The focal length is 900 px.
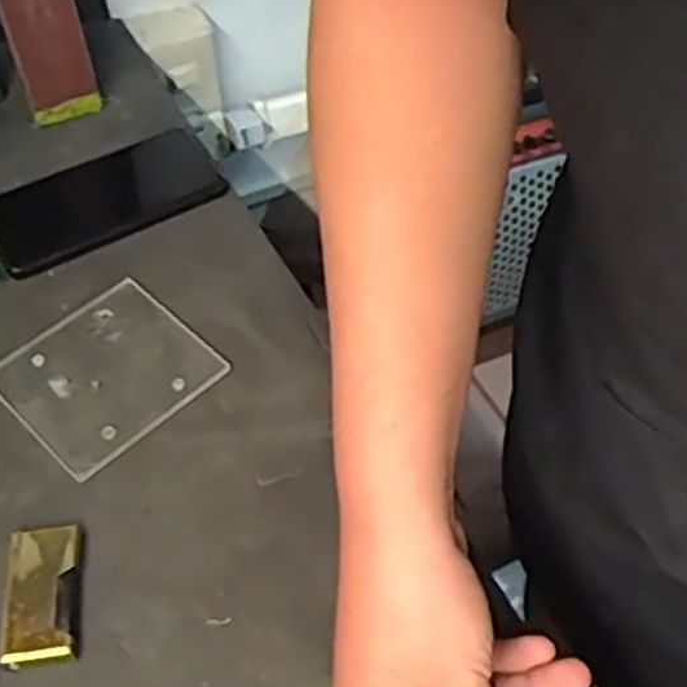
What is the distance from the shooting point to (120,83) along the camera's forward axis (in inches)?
28.63

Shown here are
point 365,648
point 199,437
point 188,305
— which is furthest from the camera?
point 188,305

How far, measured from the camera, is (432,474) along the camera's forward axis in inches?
15.13

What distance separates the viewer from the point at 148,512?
0.499m

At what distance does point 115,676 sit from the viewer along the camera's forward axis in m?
0.447

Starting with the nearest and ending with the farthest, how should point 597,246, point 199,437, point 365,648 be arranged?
point 597,246, point 365,648, point 199,437

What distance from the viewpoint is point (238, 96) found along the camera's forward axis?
2.797ft

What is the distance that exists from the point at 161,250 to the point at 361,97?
0.289 metres

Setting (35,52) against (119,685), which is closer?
(119,685)

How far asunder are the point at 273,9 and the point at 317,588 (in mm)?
556

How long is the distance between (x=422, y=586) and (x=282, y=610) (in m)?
0.120

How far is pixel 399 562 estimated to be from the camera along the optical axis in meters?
0.375

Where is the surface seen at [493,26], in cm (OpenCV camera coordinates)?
(6.1, -12.9, 36.3)

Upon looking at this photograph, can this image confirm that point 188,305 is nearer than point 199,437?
No

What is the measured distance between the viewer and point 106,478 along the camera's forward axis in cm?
51.3

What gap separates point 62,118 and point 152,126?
0.231ft

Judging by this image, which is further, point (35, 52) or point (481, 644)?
point (35, 52)

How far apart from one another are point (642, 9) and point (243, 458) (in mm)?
351

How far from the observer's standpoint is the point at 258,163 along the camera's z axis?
976 millimetres

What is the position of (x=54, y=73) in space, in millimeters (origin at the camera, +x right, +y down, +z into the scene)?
(-214, -201, 667)

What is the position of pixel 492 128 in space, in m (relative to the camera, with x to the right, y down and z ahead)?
(0.063, -0.091, 0.381)

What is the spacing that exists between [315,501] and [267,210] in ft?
1.934

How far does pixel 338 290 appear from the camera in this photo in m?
0.391
